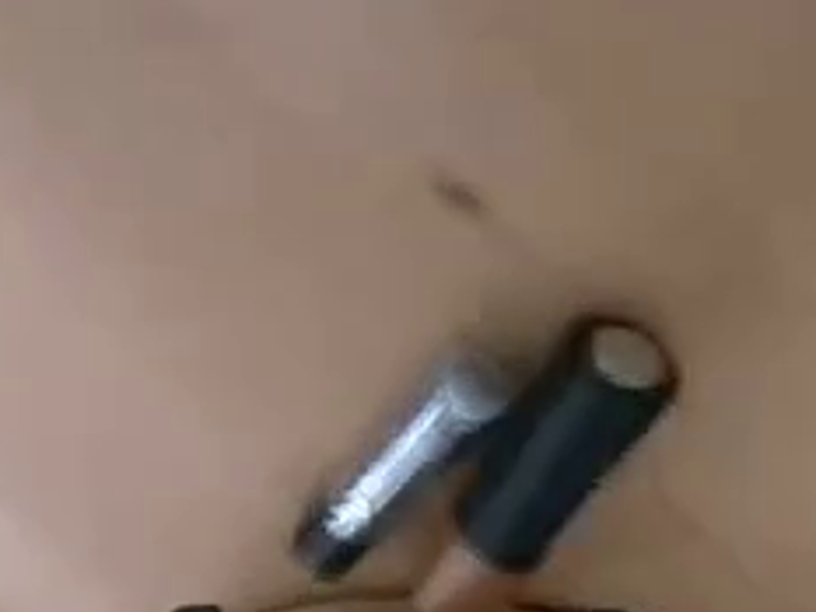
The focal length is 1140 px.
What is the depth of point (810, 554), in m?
0.14
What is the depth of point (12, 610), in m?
0.22
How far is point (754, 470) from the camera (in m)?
0.14
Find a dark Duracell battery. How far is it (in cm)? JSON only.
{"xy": [604, 389], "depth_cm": 12.6}
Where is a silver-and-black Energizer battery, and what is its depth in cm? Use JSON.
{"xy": [464, 396], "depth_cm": 13.7}
